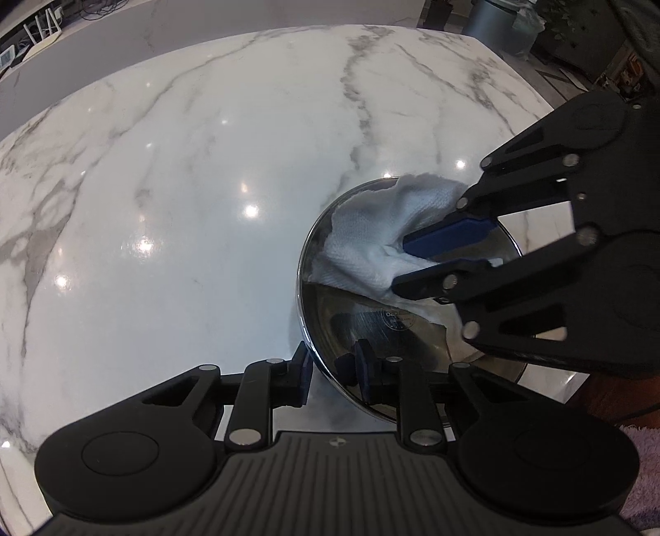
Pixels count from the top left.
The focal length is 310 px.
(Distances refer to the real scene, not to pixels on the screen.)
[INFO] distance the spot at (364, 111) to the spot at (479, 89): 22 cm.
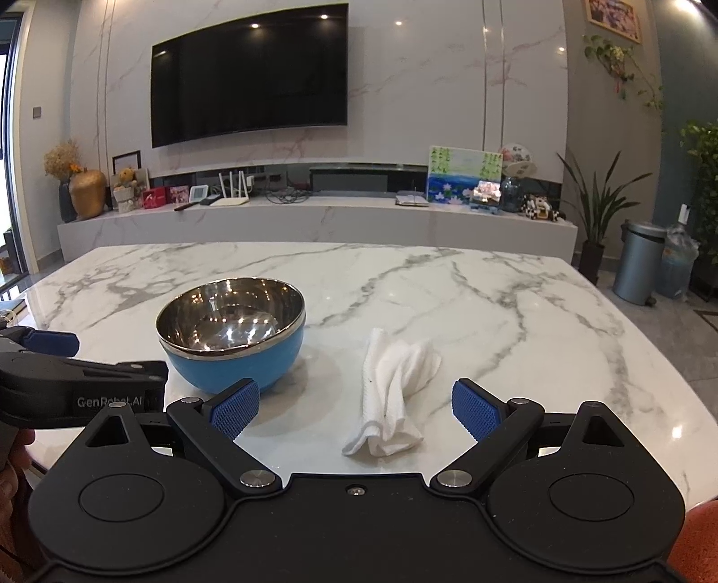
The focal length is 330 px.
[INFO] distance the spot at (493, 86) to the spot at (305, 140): 103 cm.
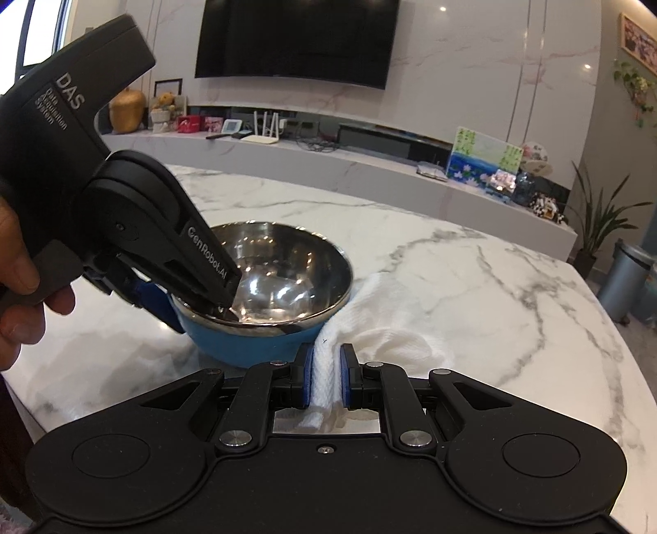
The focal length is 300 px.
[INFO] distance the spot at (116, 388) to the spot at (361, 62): 163 cm.
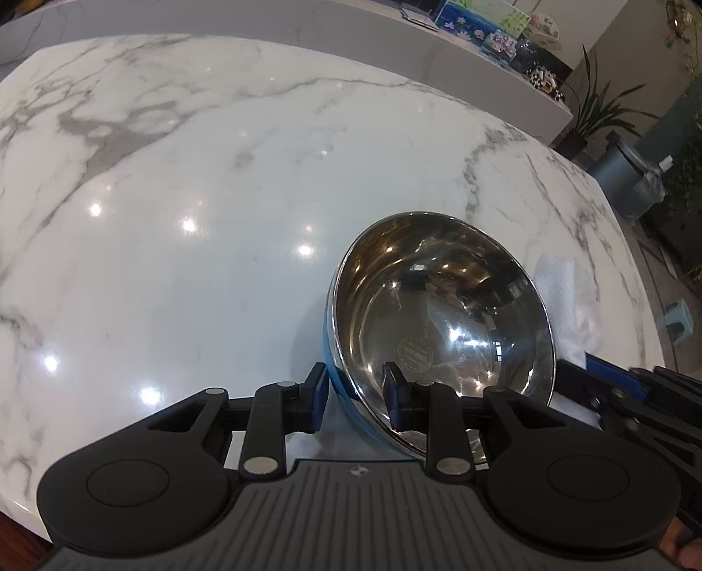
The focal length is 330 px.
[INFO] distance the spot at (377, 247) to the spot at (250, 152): 16 cm.
